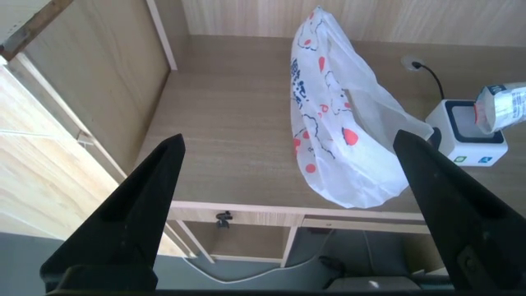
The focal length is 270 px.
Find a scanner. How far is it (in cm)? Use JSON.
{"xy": [468, 136], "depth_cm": 47.3}
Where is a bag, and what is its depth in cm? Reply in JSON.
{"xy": [341, 131], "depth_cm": 40.9}
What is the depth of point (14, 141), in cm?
41.8
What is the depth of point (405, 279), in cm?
103.1
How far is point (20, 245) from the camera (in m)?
1.13
